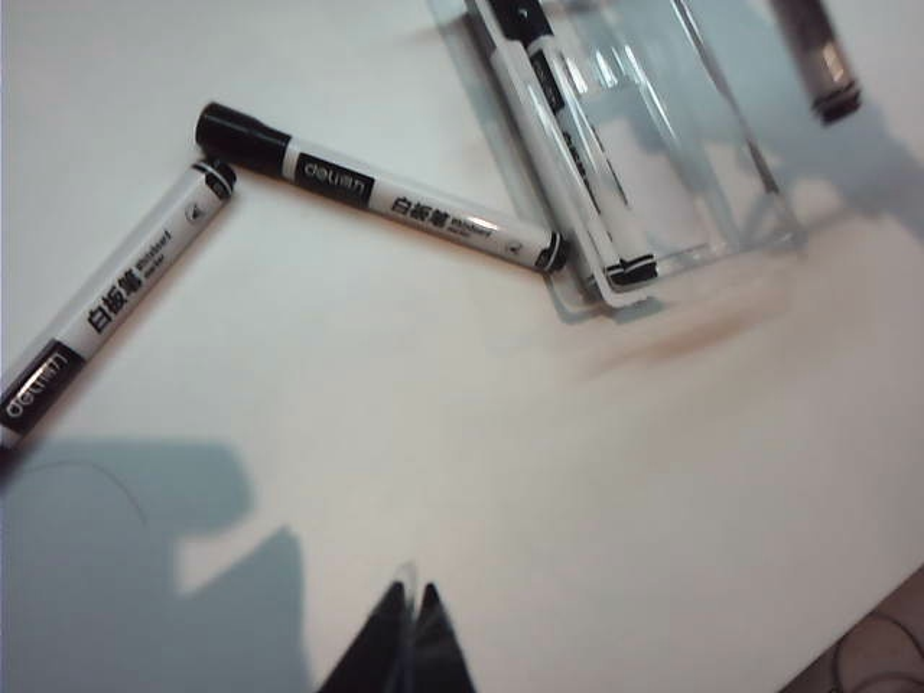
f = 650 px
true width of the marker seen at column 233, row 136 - 0.6 inches
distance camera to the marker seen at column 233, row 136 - 9.3 inches
